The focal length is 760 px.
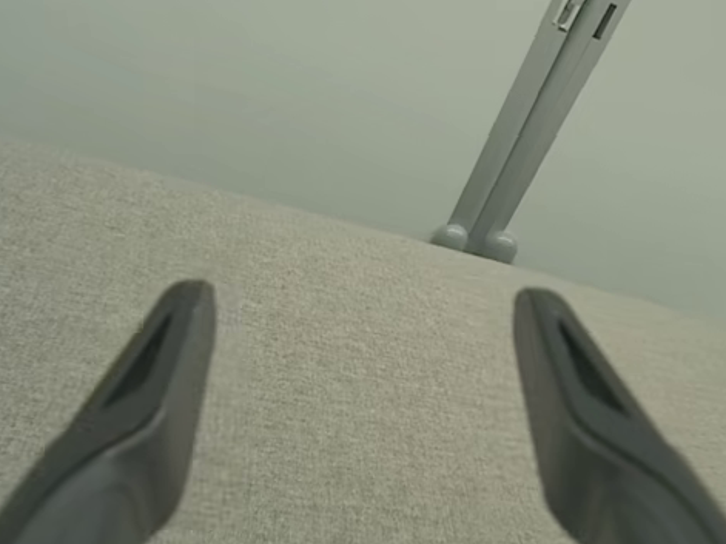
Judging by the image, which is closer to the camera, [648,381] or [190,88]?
[648,381]

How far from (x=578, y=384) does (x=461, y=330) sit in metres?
0.281

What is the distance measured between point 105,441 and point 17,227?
26.9 cm

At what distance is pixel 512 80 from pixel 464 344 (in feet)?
1.329

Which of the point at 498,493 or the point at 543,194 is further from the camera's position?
the point at 543,194

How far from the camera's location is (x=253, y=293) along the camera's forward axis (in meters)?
0.337

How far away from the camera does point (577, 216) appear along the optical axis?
2.625 ft

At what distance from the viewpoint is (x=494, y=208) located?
0.782 meters

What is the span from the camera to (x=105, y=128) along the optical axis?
0.654 metres

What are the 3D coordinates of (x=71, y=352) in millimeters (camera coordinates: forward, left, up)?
(268, 104, -29)

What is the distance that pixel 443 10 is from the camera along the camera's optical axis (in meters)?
0.654

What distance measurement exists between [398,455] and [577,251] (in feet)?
1.933

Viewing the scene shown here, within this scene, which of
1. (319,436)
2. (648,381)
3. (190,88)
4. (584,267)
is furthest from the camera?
(584,267)

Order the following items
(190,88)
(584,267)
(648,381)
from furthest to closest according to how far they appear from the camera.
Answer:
(584,267) → (190,88) → (648,381)

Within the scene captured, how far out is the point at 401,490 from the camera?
270 millimetres

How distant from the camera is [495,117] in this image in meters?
0.721

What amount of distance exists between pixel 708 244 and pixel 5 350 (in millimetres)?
765

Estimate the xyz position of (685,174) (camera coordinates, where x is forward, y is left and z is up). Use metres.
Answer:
(0.787, -0.325, 0.096)

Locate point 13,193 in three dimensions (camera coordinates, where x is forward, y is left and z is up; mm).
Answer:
(339, 158, 35)

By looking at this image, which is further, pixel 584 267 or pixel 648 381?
pixel 584 267

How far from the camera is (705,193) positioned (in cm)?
80.3

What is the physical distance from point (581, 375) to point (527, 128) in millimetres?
670

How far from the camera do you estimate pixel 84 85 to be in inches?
24.73
